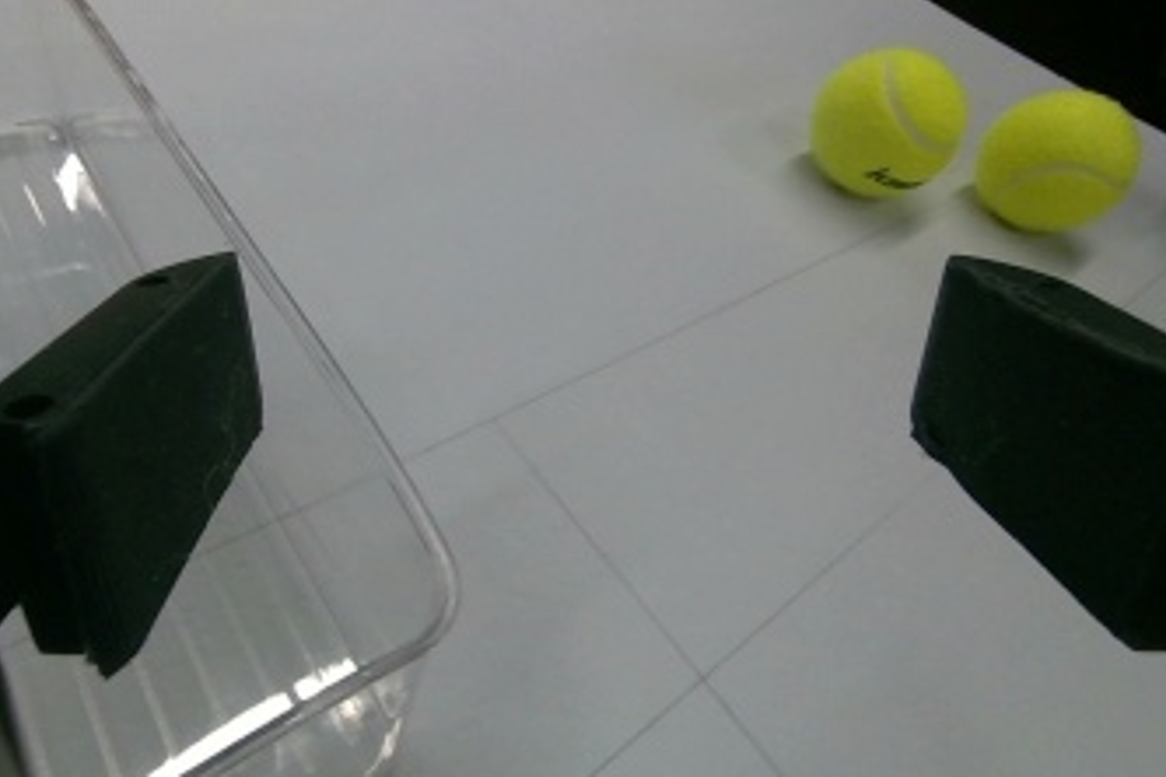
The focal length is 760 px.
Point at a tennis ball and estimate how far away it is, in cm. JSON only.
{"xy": [891, 103], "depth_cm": 32.5}
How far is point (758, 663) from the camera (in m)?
0.195
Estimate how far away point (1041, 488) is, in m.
0.075
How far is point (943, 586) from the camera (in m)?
0.225
